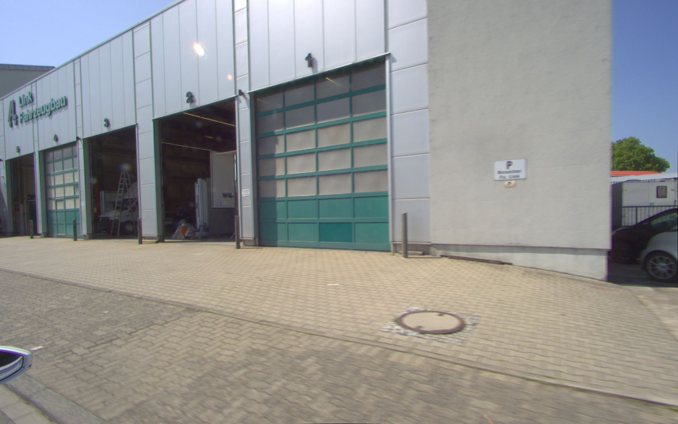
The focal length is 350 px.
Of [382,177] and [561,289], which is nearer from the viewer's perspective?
[561,289]

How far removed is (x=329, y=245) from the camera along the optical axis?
9872 mm

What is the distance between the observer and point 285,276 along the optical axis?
6840mm

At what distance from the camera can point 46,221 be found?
65.1 ft

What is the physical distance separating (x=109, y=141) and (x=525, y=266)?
1260 inches

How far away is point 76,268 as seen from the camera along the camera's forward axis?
8.72 metres

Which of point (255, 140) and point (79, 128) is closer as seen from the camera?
point (255, 140)

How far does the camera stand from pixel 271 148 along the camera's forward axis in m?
11.0

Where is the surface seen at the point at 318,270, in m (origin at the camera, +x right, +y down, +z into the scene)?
(-0.43, 1.04, 7.19)

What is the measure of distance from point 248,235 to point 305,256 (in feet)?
9.95

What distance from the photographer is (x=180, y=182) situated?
111 feet

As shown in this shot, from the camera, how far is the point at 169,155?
32.9 metres

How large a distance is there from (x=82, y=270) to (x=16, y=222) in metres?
21.1

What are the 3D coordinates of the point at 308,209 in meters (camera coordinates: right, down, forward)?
(-0.93, -0.26, 10.21)

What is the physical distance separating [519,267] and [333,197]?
494 cm

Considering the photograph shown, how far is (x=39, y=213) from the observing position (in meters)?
24.4

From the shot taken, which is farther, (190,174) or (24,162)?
(190,174)

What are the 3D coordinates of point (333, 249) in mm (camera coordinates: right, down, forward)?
(-168, 825, 9721)

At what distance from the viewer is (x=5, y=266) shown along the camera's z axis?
9.53 m

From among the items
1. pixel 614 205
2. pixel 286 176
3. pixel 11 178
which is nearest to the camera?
pixel 614 205

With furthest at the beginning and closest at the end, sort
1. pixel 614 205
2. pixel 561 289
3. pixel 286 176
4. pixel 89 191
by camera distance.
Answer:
1. pixel 89 191
2. pixel 286 176
3. pixel 614 205
4. pixel 561 289

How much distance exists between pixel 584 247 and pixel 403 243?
11.4 ft

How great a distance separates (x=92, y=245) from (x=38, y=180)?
10.2 meters
